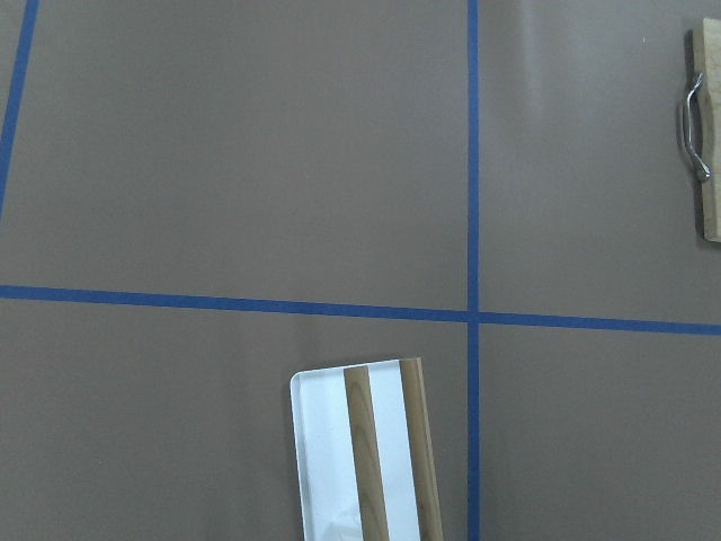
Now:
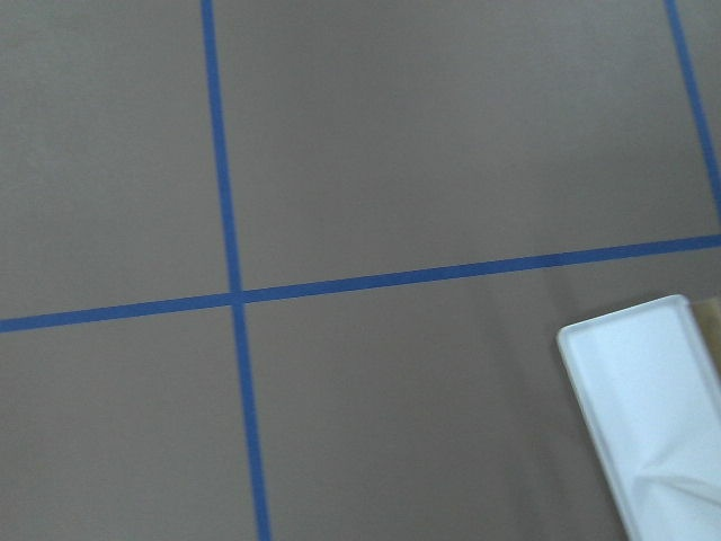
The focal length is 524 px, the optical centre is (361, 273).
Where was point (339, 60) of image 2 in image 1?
[149, 78]
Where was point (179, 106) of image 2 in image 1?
out of view
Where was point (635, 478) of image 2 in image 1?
[329, 525]
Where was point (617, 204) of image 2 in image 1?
[378, 268]
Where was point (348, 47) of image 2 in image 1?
[161, 69]
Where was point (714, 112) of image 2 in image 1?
[487, 202]
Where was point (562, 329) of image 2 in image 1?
[297, 374]
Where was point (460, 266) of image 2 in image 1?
[216, 297]
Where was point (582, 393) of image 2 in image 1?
[301, 437]
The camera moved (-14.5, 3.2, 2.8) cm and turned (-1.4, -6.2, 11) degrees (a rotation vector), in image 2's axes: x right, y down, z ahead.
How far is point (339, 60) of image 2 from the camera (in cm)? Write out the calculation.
Same point in image 1: (149, 78)
Lens distortion: small
Corrected for the turn = (149, 78) rotated by (1.4, 6.2, -11) degrees = (178, 109)
Parallax in x = 178 − 339 = -161 px
Pixels from centre = 178 − 361 = -183 px
Depth = (focal length × move right − pixels from centre × move ahead) ÷ parallax = (524 × (-14.5) − (-183) × 2.8) ÷ (-161) = (-7598 − (-512.4)) ÷ (-161) = -7085.6 ÷ (-161) = 44.0 cm
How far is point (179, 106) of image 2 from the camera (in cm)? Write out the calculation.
Same point in image 1: out of view, so can't triangulate
Estimated depth ≈ 43.1 cm
